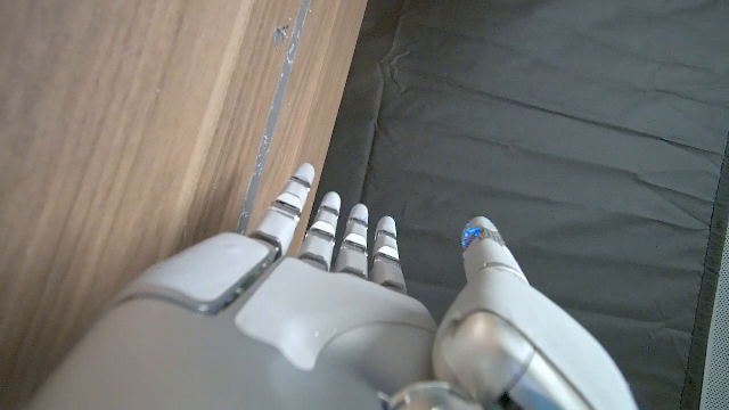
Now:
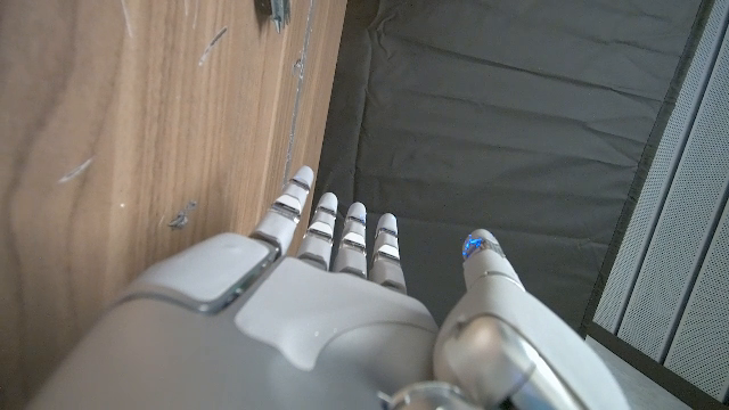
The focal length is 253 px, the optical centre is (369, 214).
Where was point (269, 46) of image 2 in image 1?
out of view
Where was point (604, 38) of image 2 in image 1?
[642, 85]
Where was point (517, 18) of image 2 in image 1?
[544, 61]
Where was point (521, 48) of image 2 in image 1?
[551, 91]
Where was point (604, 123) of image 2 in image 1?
[658, 177]
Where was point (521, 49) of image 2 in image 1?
[551, 92]
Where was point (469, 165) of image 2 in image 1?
[501, 218]
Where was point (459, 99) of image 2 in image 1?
[485, 141]
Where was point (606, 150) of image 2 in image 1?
[667, 209]
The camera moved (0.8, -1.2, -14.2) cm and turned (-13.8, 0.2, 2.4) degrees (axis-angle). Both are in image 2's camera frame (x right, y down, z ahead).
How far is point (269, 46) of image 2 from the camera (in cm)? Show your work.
In image 1: out of view, so can't triangulate
Depth: about 23.6 cm
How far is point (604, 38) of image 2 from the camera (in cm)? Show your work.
In image 1: (642, 85)
Lens distortion: small, but non-square pixels can throw off triangulation
Depth: about 61.5 cm
